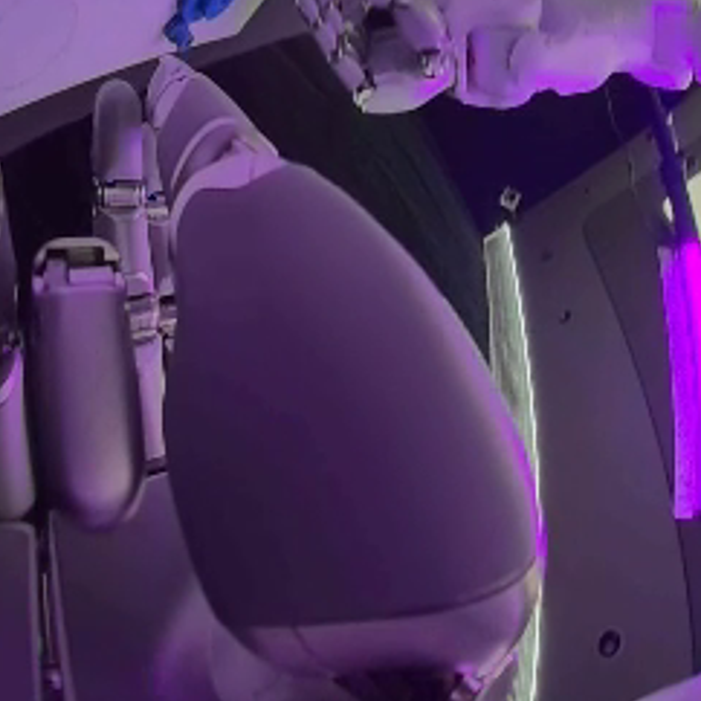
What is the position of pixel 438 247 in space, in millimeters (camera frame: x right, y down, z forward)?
(541, -473, 2324)

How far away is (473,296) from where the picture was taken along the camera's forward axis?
2859mm

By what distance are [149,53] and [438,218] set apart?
2358 mm

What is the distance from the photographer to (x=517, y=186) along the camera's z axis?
3.25 m

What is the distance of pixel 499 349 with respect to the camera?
2.98 metres

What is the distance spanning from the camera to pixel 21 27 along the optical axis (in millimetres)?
115

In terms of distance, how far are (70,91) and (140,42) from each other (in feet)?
0.21

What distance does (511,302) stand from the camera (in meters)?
3.10

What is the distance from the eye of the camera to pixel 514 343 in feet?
9.62

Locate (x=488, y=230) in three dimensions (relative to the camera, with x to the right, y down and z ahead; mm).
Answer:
(1309, -831, 3529)

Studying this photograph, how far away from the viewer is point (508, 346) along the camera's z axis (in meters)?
2.95

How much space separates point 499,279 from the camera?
3254mm

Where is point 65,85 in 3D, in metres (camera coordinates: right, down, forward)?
(-0.193, -0.141, 0.189)

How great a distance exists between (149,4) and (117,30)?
2.8cm

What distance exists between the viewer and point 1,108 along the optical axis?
0.15 meters
